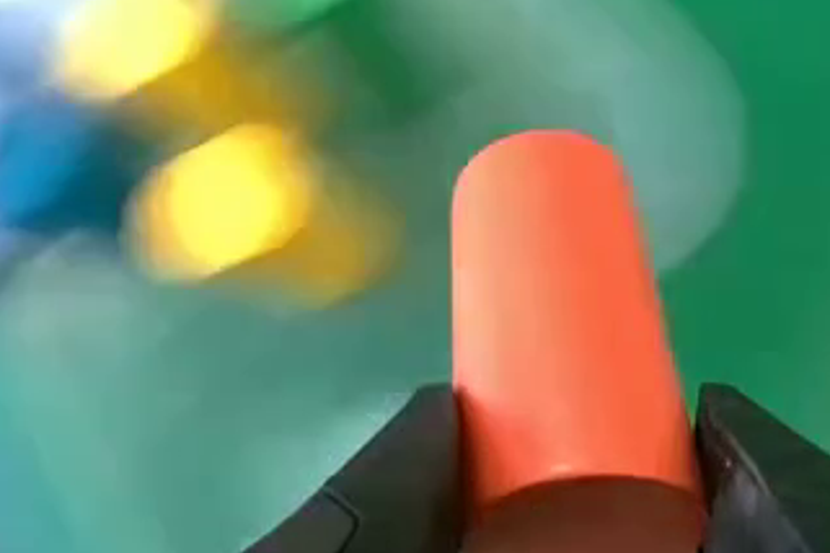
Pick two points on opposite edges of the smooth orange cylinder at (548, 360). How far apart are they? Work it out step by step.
Real size ≈ 2.7 cm
Opposite edges: (454, 367), (671, 353)
Size in pixels = √((671 - 454)² + (367 - 353)²) = 217 px
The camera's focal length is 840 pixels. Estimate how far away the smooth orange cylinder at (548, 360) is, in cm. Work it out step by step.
Depth = focal length · real size / size in pixels = 840 · 2.7 / 217 = 10.5 cm
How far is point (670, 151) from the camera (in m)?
0.227
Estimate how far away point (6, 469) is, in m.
0.257
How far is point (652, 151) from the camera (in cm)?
22.9
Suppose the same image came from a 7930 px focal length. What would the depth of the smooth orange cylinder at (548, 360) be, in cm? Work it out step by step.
Depth = focal length · real size / size in pixels = 7930 · 2.7 / 217 = 98.7 cm
